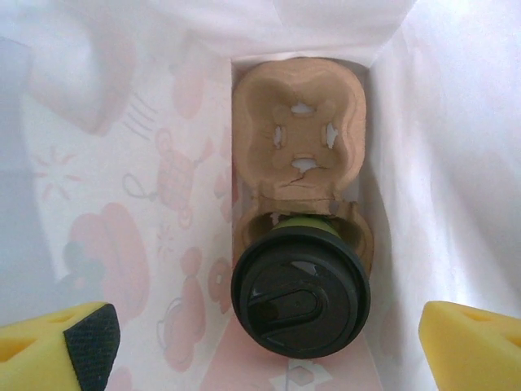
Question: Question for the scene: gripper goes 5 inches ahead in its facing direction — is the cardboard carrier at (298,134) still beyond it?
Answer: Yep.

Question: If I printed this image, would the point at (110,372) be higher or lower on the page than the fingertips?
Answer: In the image, the point at (110,372) appears lower than the fingertips.

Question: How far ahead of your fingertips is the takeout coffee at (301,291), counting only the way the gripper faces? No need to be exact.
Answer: 3 inches.

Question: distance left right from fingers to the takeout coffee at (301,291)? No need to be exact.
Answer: Right by 1 inch.

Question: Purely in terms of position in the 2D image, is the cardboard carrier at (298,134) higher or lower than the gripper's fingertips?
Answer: The cardboard carrier at (298,134) is higher in the 2D image.

